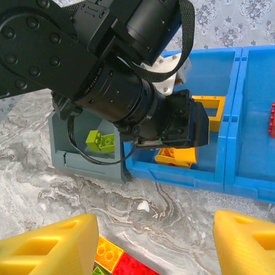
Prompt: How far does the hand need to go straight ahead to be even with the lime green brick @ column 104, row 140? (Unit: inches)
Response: 13.5 in.

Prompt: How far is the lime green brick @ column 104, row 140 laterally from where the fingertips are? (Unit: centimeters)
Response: Left by 9.9 cm.

